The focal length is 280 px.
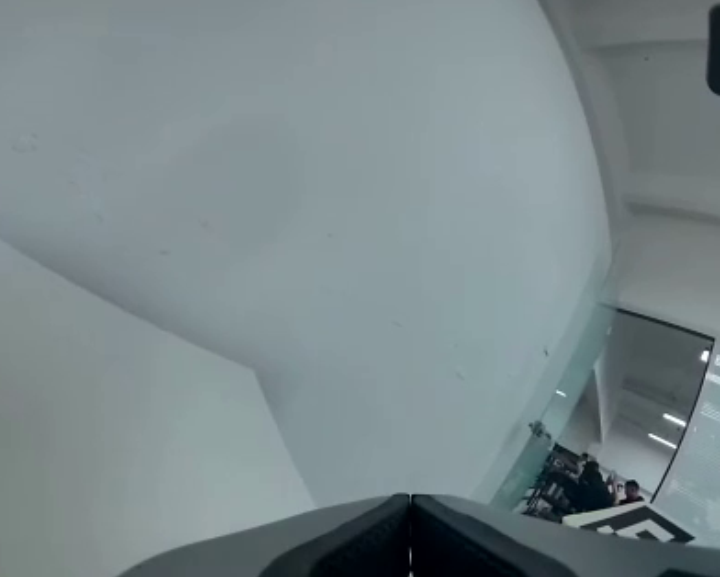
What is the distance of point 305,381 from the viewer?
1.944 ft

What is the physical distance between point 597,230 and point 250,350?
1.87 m

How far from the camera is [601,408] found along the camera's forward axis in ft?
10.41

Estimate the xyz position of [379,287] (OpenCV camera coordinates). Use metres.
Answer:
(0.045, -0.003, 0.661)

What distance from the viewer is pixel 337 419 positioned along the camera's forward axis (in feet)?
2.11

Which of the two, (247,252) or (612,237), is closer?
(247,252)

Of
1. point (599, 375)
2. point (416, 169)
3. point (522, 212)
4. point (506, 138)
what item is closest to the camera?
point (416, 169)

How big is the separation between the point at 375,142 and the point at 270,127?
0.22 meters

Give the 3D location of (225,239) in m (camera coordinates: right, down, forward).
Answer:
(-0.237, -0.091, 0.489)

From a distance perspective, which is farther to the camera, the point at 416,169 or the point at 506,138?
the point at 506,138

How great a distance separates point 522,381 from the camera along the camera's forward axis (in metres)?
1.13

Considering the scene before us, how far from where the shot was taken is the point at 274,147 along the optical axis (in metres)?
0.51

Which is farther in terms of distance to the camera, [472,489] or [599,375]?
[599,375]

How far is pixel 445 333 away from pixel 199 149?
734mm

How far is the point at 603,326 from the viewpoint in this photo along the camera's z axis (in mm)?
1598

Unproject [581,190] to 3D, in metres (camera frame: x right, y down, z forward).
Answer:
(1.061, -0.557, 1.142)

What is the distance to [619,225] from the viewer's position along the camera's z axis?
192.2 centimetres

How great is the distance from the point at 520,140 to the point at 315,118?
716mm

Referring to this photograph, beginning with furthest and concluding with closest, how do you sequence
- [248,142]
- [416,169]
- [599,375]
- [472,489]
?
[599,375], [472,489], [416,169], [248,142]

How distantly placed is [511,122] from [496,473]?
163.1cm

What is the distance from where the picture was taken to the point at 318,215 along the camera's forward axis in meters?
0.57

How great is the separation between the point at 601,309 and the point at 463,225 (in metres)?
1.62

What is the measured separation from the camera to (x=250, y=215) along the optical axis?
1.661 feet
